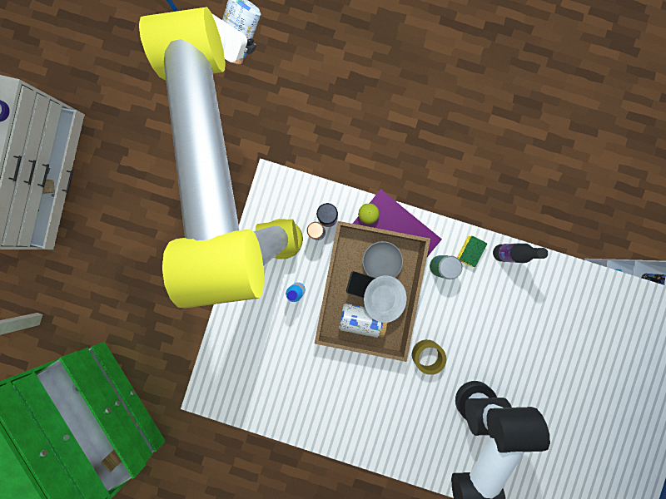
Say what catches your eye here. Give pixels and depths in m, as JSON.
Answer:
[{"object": "can", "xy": [327, 214], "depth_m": 1.036}, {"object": "plate", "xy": [385, 298], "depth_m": 1.086}, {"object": "bottle", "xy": [295, 292], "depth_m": 1.013}]

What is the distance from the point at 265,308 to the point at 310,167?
1189 millimetres

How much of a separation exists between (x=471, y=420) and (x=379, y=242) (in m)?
0.616

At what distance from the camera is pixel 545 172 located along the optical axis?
2089mm

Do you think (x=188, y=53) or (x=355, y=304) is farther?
(x=355, y=304)

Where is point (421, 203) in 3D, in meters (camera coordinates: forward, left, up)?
(2.099, -0.549, 0.286)

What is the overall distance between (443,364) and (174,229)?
176.3 centimetres

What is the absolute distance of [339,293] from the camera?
1.153 m

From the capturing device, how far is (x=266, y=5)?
2.117 m

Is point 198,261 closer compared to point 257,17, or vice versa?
point 198,261

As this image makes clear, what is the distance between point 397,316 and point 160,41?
910mm

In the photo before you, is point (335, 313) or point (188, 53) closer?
point (188, 53)

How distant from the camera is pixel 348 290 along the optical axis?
104.9 centimetres

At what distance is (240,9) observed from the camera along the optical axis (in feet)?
2.602

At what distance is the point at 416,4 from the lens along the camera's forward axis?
6.902ft

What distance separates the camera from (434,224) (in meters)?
1.153

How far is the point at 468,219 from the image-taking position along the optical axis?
2.094 metres

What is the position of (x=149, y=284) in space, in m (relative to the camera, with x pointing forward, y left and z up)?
(2.121, 1.149, -0.216)
